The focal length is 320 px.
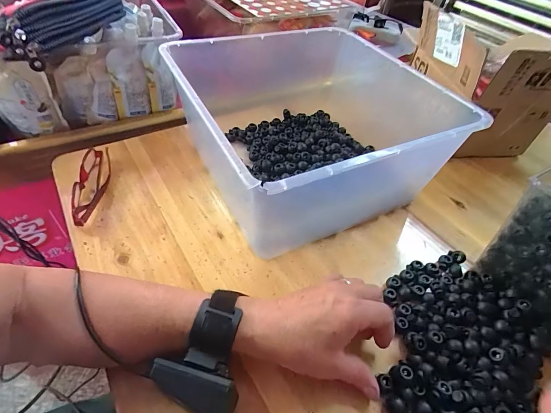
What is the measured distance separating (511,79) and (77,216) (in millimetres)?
584

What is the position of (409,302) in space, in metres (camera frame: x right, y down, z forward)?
(0.144, 0.103, 0.341)

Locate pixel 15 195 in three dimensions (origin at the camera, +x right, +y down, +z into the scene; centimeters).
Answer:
(-44.5, -1.9, 54.2)

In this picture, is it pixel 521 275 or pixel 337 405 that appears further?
pixel 521 275

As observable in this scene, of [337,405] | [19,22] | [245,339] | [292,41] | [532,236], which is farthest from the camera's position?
[292,41]

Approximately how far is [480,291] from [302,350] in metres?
0.220

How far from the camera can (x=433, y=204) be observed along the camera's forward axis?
0.449m

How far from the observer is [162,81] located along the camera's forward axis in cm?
52.2

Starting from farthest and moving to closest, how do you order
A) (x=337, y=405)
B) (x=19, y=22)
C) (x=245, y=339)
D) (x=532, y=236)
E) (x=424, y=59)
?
(x=424, y=59) → (x=19, y=22) → (x=532, y=236) → (x=337, y=405) → (x=245, y=339)

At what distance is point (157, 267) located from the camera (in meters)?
0.352

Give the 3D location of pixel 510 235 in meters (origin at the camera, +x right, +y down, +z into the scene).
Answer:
(0.243, 0.030, 0.329)

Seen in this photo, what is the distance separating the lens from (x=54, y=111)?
480 millimetres

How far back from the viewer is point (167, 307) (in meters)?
0.262

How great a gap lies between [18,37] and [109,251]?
10.94 inches

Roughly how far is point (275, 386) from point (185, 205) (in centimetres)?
24.2

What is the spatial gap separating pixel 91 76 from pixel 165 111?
0.389ft

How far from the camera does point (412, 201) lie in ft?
1.464

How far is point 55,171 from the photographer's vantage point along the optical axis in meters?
0.430

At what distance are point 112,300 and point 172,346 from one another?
64 mm

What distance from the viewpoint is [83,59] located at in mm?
456

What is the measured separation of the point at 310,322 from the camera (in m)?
0.251

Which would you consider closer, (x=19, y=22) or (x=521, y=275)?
(x=521, y=275)
